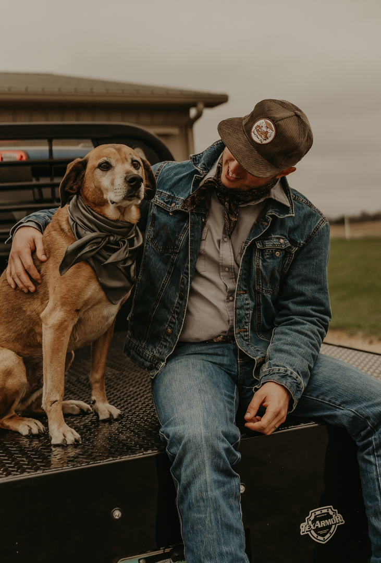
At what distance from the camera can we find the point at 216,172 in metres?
2.20

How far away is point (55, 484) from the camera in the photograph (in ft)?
4.79

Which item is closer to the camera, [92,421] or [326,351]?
[92,421]

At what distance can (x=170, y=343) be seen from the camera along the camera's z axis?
217 centimetres

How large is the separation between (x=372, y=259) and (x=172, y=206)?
49.1 feet

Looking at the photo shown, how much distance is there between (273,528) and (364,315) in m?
8.02

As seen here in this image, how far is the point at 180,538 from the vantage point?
161 centimetres

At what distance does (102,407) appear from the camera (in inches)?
83.7

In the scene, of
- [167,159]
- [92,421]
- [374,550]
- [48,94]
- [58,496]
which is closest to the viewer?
[58,496]

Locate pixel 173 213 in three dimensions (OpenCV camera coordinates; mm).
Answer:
(-79, -323, 2240)

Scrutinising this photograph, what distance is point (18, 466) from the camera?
154 cm

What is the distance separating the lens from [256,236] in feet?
7.22

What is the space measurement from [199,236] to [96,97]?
326 inches

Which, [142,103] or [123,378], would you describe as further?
[142,103]

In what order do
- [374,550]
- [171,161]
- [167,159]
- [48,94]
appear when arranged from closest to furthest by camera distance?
[374,550] → [171,161] → [167,159] → [48,94]

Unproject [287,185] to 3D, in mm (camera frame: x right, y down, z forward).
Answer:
(476, -470, 2303)

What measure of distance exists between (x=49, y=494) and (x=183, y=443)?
1.47ft

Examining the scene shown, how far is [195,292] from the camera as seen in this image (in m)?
2.23

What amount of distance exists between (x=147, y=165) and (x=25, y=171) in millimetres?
869

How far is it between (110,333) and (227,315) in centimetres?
60

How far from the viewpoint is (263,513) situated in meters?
1.71

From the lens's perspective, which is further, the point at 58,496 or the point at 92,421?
the point at 92,421

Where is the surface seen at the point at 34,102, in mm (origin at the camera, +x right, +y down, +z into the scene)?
(-3047, -3489, 9180)
